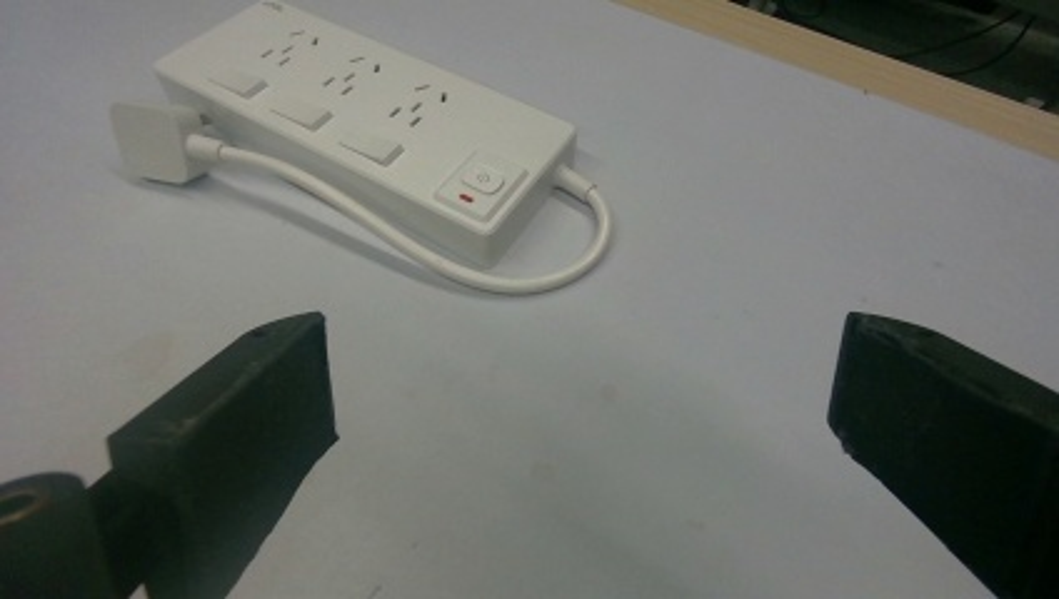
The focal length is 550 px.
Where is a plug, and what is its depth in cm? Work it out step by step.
Position in the image: (156, 128)
Edges: (159, 106), (159, 180)
Size in the image = 180 - 106 = 74 px
Real size ≈ 3.6 cm
Depth = focal length · real size / size in the image = 550 · 3.6 / 74 = 26.8 cm
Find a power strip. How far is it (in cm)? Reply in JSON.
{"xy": [443, 153], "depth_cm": 25.8}
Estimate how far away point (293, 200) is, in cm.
27.0
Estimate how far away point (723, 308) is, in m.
0.248
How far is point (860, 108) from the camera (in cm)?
33.2
